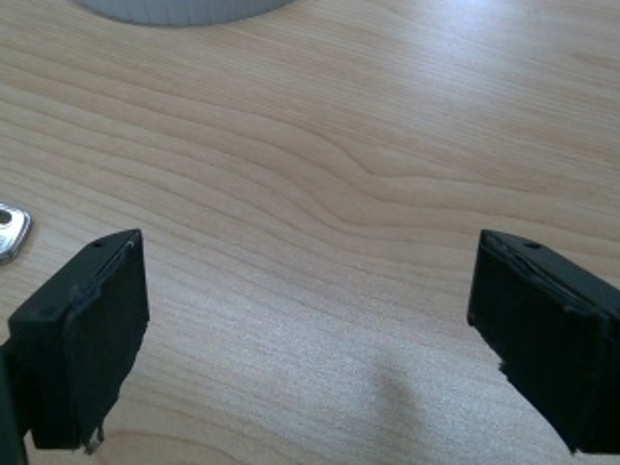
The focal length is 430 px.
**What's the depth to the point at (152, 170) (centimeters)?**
Its depth is about 16.3 centimeters.

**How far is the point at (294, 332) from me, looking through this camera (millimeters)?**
Around 136 millimeters.

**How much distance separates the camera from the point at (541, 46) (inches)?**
About 8.6 inches from the camera.

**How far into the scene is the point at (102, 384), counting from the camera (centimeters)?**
Around 7.1 centimeters.

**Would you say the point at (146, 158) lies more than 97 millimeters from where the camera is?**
Yes.

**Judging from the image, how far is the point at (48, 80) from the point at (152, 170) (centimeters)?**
7.6 centimeters or so.

